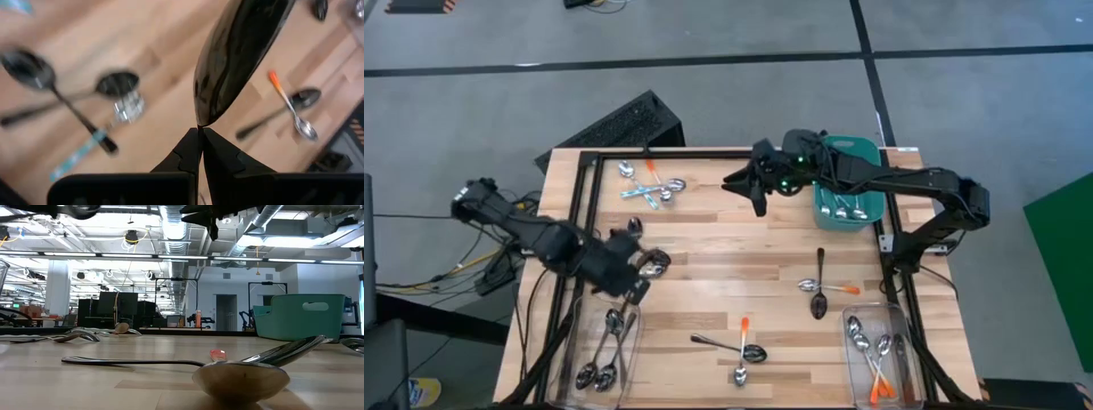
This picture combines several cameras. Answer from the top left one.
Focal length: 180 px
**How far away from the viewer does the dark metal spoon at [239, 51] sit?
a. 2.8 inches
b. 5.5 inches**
a.

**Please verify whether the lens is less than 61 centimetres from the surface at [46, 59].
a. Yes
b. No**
a.

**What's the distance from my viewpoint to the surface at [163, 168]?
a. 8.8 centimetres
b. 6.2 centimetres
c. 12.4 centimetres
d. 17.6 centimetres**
b.

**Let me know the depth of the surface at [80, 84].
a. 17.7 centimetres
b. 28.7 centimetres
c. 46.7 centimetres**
b.

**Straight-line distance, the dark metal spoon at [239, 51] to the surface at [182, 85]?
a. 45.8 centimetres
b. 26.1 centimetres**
b.

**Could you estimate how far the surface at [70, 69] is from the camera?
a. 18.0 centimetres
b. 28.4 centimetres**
b.

